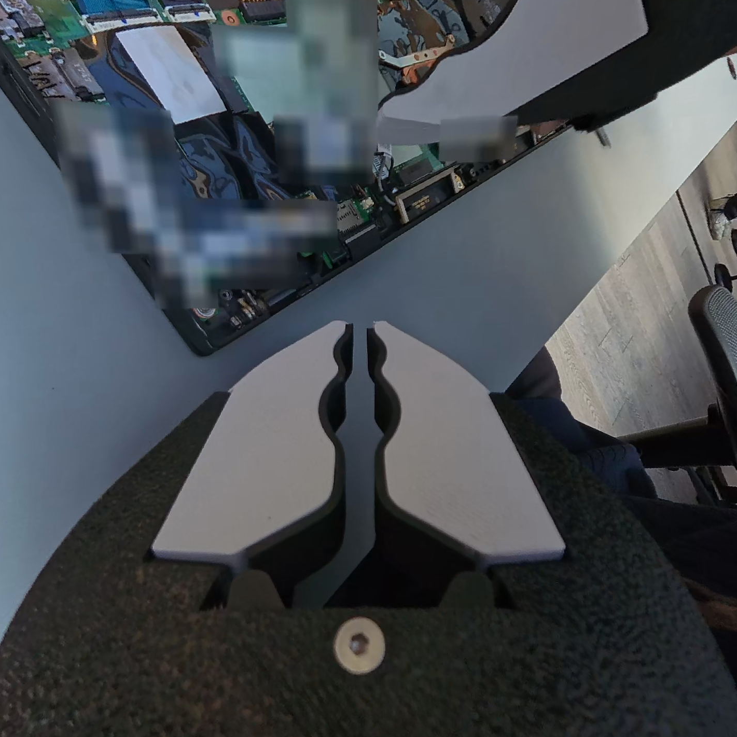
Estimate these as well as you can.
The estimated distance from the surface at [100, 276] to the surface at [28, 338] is 1.0 inches.
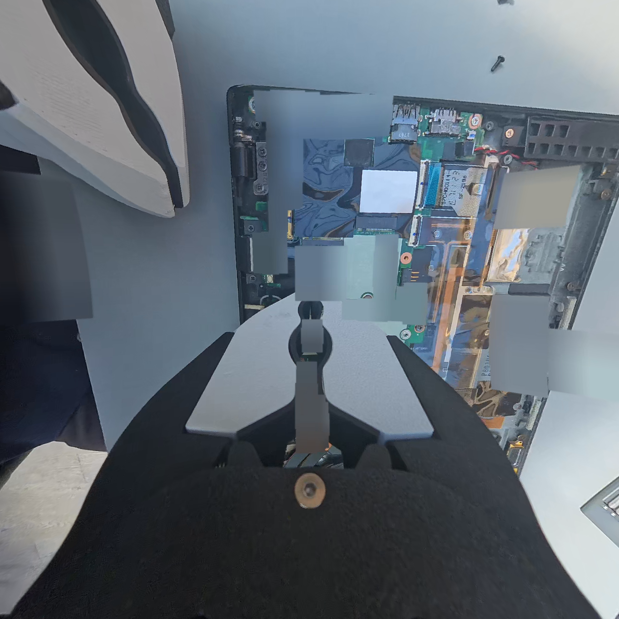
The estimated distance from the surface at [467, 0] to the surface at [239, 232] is 6.0 inches.
